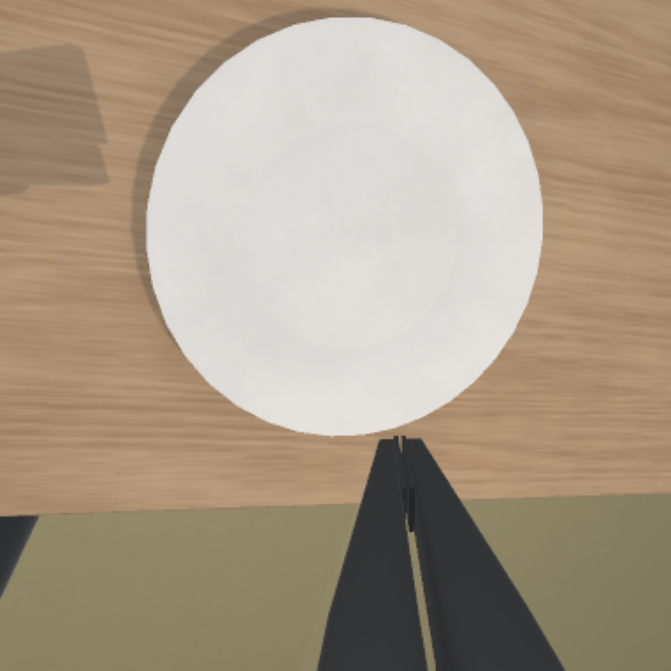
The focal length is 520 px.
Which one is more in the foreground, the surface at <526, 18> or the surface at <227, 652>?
Between the surface at <526, 18> and the surface at <227, 652>, the one that comes first in depth is the surface at <526, 18>.
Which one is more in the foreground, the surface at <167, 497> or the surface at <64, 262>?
Between the surface at <167, 497> and the surface at <64, 262>, the one that comes first in depth is the surface at <64, 262>.
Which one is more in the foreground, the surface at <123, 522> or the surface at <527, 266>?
Between the surface at <123, 522> and the surface at <527, 266>, the one that comes first in depth is the surface at <527, 266>.
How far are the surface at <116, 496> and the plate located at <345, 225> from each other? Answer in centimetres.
The estimated distance from the plate located at <345, 225> to the surface at <116, 496> is 21.7 cm.
